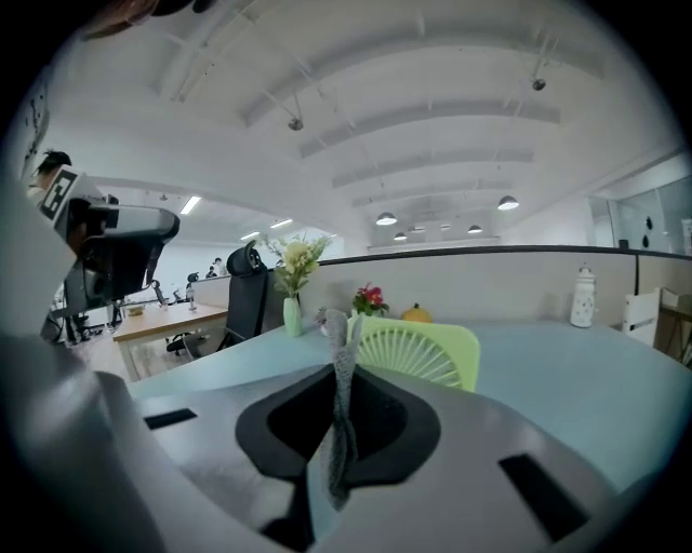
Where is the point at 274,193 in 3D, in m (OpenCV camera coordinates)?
(-1.289, -1.560, 2.535)

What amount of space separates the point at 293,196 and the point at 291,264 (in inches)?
124.97

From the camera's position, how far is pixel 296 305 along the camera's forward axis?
49.5cm

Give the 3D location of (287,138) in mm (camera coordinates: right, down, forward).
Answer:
(-1126, -2701, 2374)

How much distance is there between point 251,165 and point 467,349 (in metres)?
3.162

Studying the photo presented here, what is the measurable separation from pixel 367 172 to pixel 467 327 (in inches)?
176.89

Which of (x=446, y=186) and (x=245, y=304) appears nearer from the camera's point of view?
(x=245, y=304)

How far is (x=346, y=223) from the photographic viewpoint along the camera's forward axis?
5015mm

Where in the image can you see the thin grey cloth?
(342, 416)

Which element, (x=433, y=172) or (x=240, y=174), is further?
(x=433, y=172)

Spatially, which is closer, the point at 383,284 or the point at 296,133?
the point at 383,284

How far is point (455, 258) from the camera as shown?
1.586 ft

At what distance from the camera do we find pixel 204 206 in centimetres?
327.6

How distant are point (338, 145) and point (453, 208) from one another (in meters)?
4.494

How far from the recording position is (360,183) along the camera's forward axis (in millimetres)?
4117

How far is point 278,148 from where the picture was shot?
244.3cm

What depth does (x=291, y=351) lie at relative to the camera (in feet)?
1.315

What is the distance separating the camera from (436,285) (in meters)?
0.518
